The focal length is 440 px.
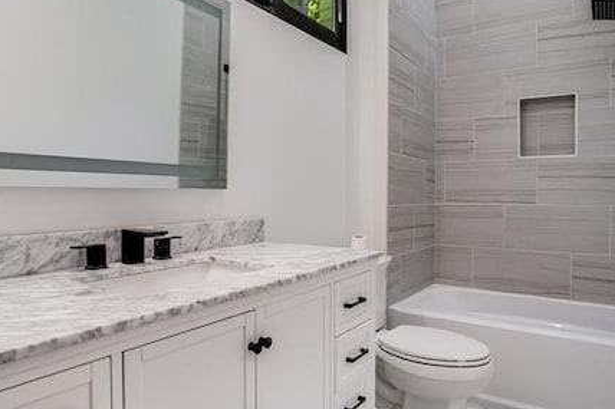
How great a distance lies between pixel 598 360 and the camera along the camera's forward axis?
2001 millimetres

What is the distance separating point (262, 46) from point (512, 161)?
1.83 metres

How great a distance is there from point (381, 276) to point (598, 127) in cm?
160

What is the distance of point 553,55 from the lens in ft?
8.68

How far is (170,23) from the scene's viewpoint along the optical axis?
1520 mm

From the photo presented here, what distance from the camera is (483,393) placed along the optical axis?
230 cm

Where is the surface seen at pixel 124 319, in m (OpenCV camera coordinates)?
(-0.31, 0.19, 0.79)

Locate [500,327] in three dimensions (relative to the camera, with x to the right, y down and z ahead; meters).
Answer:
(0.99, 0.63, 2.24)

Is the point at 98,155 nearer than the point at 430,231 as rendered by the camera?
Yes

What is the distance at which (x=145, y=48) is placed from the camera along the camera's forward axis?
1.45 metres

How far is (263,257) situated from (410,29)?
1.92 metres

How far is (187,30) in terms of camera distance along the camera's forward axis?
158 cm

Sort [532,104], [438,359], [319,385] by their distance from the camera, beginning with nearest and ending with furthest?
1. [319,385]
2. [438,359]
3. [532,104]

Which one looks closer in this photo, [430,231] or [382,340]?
[382,340]

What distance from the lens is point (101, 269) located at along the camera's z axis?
1.28 m

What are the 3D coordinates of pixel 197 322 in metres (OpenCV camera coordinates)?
(-0.22, 0.24, 0.95)

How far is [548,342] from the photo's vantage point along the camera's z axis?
2113mm

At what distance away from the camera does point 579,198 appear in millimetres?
2613

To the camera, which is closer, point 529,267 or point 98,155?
point 98,155

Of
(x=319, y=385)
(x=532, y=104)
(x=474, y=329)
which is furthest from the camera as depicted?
(x=532, y=104)

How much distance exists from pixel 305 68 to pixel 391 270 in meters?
1.23

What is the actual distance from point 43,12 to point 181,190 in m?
0.67

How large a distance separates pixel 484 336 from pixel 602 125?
1.46m
